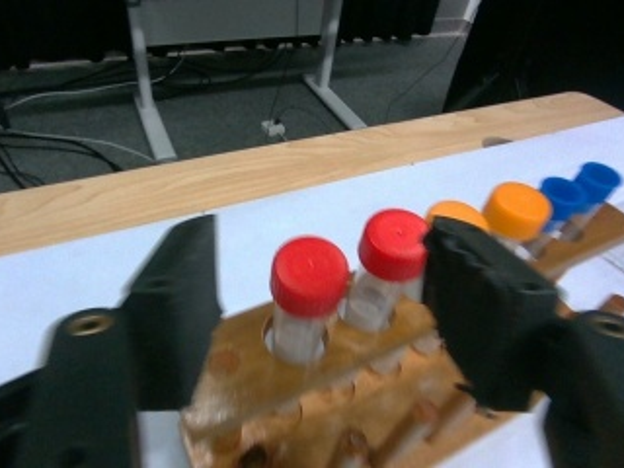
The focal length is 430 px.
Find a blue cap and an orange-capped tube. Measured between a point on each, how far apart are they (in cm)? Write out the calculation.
Blue cap: at (566, 195), depth ≈ 16.6 cm
Orange-capped tube: at (515, 209), depth ≈ 15.0 cm
Difference in the image plane ≈ 2.9 cm
Depth difference = 16.6 − 15.0 = 1.6 cm
Distance = √(difference in the image plane² + depth difference²) = √(2.9² + 1.6²) = 3.3 cm
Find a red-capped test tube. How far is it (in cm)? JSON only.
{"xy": [309, 268], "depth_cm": 11.6}
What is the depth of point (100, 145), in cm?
144.4
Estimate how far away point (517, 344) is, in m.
0.072
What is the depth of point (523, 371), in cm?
7.4
